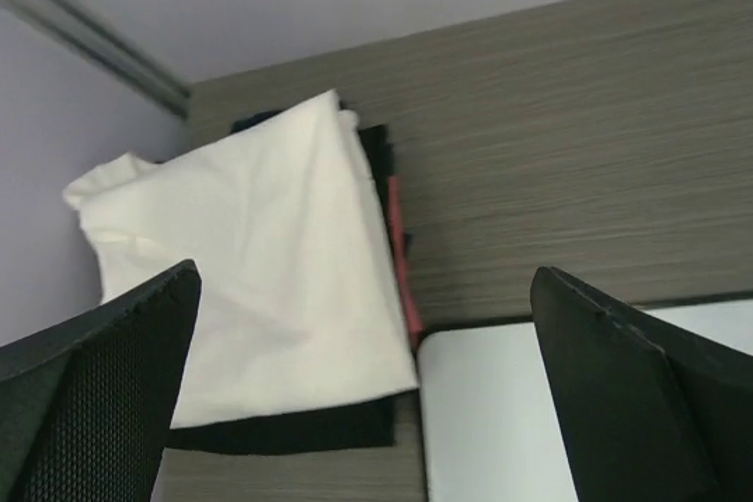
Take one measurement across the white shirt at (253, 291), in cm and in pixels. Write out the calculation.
Actual size: about 20.9 cm
Opposite edges: (207, 144), (292, 411)
Apparent size = sqrt((292 - 207)^2 + (411 - 144)^2) = 280 px
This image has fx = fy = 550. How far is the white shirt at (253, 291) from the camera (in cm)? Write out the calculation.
Depth = focal length * actual size / apparent size = 550 * 20.9 / 280 = 41.1 cm
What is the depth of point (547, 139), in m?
0.449
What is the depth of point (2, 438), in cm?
6.9
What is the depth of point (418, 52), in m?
0.509
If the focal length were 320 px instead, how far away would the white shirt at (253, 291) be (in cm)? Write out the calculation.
Depth = focal length * actual size / apparent size = 320 * 20.9 / 280 = 23.9 cm
